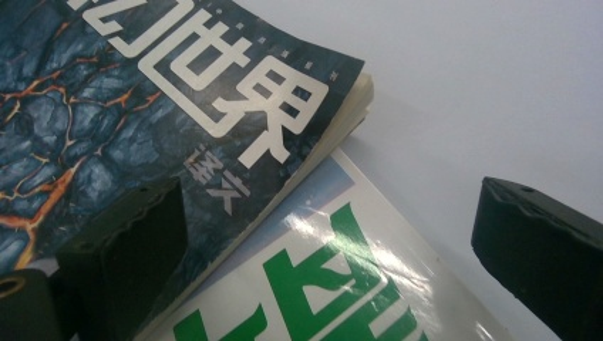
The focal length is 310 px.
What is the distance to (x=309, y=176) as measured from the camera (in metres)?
0.118

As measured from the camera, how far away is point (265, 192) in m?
0.107

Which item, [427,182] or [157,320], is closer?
[157,320]

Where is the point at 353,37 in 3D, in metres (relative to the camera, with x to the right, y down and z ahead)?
(0.030, -0.075, 0.175)

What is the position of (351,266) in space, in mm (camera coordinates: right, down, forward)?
(17, 32, 102)

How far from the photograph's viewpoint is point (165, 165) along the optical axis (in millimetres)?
115

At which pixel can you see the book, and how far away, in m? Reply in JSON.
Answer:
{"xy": [319, 283], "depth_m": 0.100}

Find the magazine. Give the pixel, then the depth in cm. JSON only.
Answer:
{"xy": [142, 107], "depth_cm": 12.9}

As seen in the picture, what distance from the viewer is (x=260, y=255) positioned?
4.15 inches

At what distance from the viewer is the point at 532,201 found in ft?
0.226

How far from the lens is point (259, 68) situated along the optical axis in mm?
128

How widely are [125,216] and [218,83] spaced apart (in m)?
0.080

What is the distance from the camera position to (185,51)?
0.453 feet

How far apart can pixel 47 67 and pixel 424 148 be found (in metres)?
0.176

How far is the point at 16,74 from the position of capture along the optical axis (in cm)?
14.0

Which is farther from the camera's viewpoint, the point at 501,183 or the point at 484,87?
the point at 484,87

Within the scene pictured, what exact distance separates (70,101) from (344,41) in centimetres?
13.8

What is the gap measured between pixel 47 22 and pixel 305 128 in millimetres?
140
